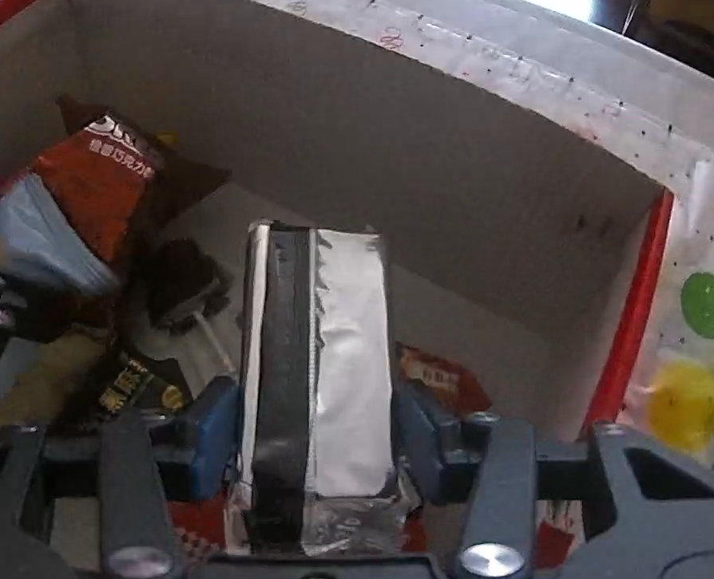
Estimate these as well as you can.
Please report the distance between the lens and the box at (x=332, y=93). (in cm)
approx. 21.7 cm

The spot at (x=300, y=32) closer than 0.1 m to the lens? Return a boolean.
false

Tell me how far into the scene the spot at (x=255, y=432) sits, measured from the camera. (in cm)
approx. 12.1 cm

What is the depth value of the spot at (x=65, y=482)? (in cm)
approx. 8.2 cm

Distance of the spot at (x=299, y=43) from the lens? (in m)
approx. 0.208 m

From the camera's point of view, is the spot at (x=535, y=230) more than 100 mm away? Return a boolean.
true

